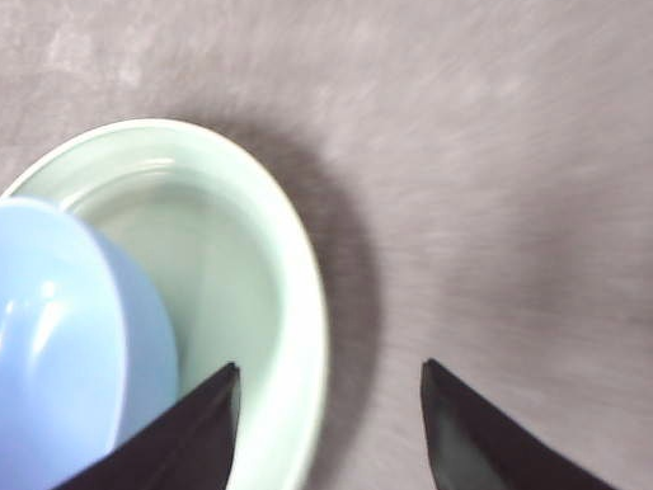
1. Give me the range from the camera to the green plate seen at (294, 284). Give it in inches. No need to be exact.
8in, roughly.
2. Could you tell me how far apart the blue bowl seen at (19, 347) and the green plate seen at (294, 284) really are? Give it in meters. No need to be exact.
I get 0.13m.
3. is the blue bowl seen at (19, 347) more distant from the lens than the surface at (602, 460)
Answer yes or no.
Yes
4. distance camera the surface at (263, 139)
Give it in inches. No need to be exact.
That's 10in.
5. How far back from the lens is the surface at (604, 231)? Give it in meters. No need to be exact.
Depth: 0.18m.
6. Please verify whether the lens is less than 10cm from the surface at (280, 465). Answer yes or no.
No
